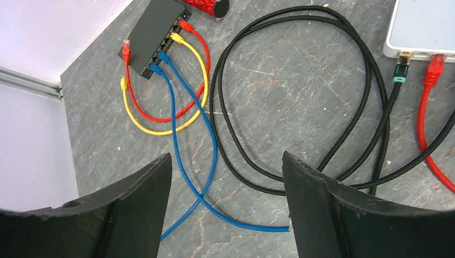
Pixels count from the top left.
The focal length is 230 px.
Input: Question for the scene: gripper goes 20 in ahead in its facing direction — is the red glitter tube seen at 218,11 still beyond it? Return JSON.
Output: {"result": false}
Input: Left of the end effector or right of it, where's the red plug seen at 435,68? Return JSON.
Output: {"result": "right"}
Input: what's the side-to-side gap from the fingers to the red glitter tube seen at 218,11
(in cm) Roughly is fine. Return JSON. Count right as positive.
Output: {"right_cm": -2}
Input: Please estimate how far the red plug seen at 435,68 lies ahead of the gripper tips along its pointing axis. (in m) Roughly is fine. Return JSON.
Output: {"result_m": 0.13}
